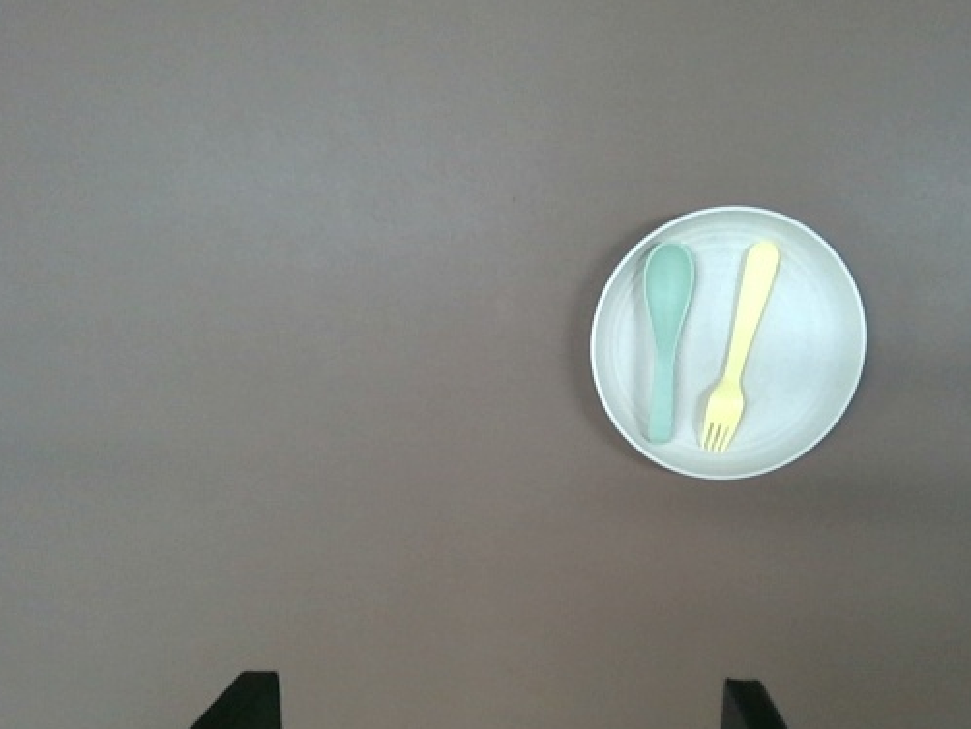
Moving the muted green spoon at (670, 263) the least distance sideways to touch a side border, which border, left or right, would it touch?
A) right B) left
A
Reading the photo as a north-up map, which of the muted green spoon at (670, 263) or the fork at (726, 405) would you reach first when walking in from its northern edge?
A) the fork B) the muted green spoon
B
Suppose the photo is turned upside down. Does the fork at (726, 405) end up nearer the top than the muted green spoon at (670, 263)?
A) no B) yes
B
